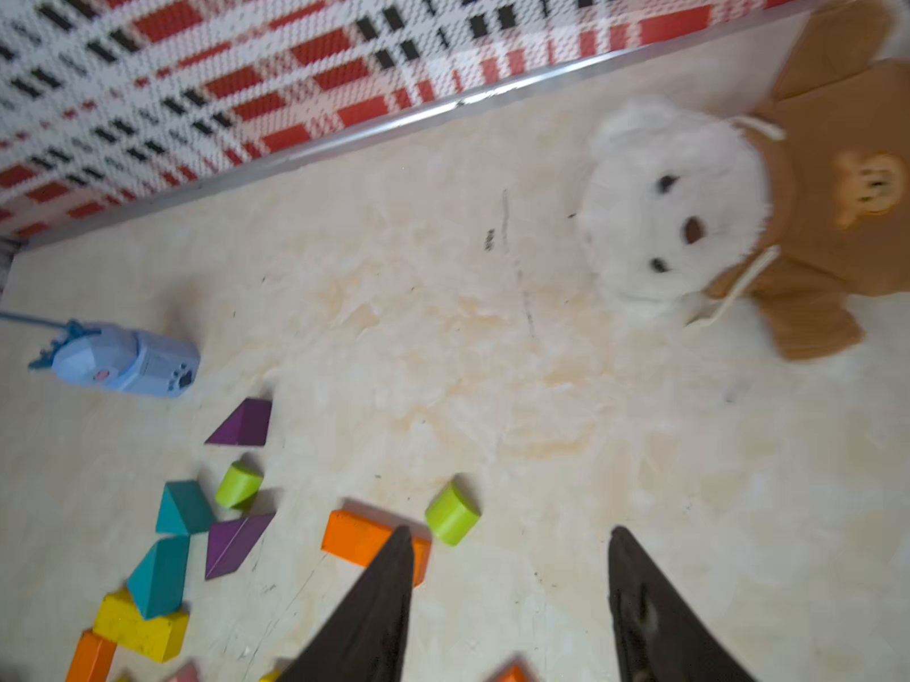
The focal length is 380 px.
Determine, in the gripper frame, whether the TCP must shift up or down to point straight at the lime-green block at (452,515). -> Down
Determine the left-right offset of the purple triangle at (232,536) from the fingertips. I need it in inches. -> 9.1 in to the left
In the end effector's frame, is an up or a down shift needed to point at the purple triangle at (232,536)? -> Down
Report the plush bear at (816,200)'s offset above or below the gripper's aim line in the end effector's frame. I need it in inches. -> 2.2 in up
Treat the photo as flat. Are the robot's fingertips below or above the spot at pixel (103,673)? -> Above
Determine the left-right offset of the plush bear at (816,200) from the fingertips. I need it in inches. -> 7.0 in to the right
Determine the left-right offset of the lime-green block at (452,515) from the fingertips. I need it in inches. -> 1.5 in to the left
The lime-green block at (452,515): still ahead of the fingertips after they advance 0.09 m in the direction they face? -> Yes
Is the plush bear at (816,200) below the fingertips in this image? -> No
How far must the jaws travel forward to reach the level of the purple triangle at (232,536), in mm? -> Approx. 155 mm
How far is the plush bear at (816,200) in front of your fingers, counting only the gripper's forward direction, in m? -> Approx. 0.167 m
